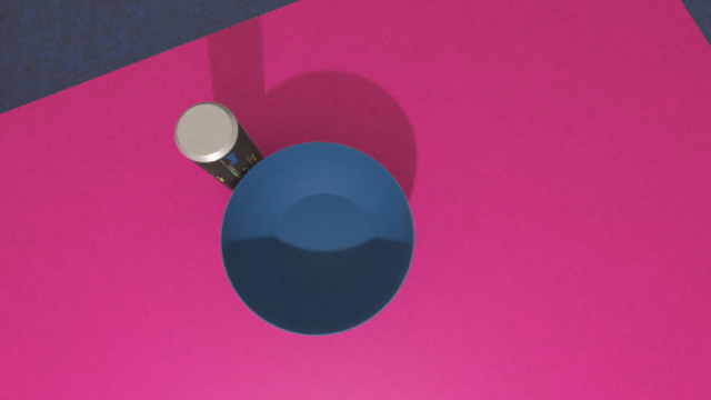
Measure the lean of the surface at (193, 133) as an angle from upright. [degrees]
90 deg

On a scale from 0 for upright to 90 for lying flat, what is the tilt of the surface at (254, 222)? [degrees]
33 deg

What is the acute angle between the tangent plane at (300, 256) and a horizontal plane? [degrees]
0 deg

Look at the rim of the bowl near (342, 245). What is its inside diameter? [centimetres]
17 cm

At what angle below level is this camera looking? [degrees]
79 deg

